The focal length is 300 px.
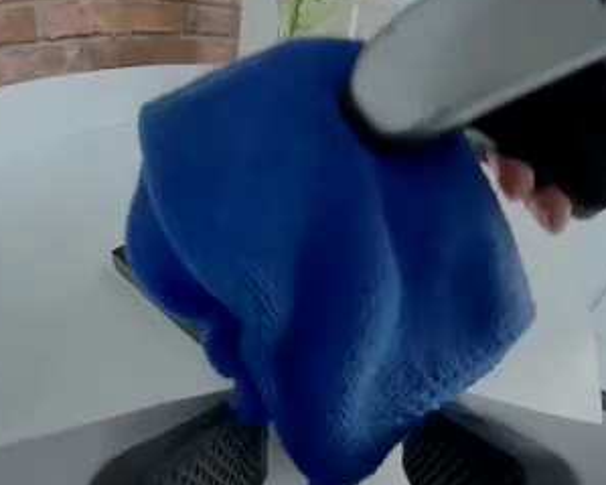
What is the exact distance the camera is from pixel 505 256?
0.082m

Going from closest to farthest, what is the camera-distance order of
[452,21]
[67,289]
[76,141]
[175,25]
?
[452,21], [67,289], [76,141], [175,25]

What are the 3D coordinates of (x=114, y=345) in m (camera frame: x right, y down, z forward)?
(-0.088, 0.048, 0.130)

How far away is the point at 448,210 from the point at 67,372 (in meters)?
0.164

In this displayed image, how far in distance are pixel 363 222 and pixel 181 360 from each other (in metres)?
0.104

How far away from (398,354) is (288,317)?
3.3 cm

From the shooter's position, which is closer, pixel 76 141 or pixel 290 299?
pixel 290 299

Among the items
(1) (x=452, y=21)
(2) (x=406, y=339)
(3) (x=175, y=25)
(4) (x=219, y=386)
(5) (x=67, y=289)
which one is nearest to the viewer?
(1) (x=452, y=21)

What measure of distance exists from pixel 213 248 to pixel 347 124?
0.050 m

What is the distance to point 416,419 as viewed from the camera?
0.270 ft

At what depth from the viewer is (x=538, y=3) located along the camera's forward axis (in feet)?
0.161

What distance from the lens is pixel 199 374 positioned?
0.125 meters

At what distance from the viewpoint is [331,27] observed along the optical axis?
0.378 metres

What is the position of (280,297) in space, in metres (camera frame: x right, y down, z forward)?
(-0.006, 0.014, 0.080)

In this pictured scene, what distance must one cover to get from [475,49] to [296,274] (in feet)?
0.242

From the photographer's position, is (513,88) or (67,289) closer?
(513,88)

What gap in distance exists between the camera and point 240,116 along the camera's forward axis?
0.082m

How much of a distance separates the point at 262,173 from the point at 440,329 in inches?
2.64

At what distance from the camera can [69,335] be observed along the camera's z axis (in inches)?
5.07

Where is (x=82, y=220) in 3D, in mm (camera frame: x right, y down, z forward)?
(-166, -16, 206)

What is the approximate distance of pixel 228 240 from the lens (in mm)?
80

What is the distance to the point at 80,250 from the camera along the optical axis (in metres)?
0.179

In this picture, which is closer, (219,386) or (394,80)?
(394,80)
